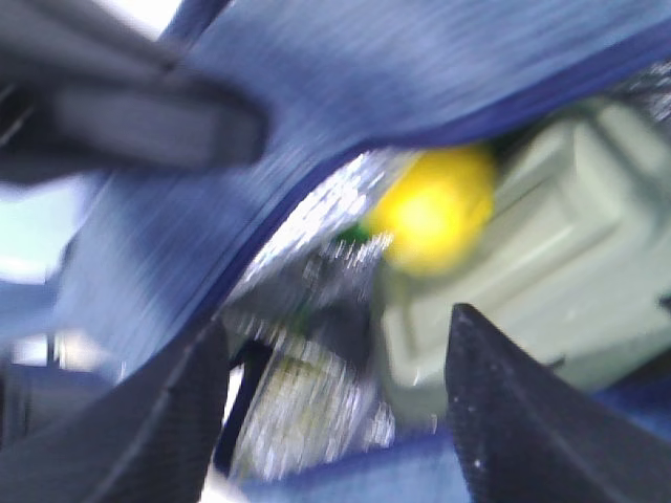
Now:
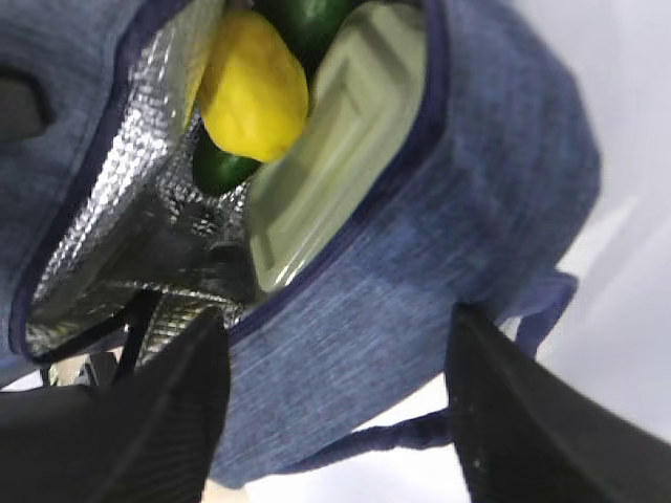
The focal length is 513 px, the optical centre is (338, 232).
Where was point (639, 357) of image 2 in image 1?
out of view
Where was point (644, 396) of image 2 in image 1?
out of view
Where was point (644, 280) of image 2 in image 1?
out of view
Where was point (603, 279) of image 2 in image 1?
out of view
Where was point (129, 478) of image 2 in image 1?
on the gripper
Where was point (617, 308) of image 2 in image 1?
out of view
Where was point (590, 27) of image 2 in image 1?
out of view
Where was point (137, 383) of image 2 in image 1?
on the gripper
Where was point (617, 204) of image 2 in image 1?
out of view
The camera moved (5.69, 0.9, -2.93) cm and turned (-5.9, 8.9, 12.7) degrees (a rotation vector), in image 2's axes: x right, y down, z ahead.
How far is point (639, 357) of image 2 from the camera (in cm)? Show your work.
Same point in image 1: out of view, so can't triangulate
Depth ≈ 20.7 cm
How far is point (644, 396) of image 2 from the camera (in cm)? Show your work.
Same point in image 1: out of view, so can't triangulate
Depth ≈ 20.4 cm
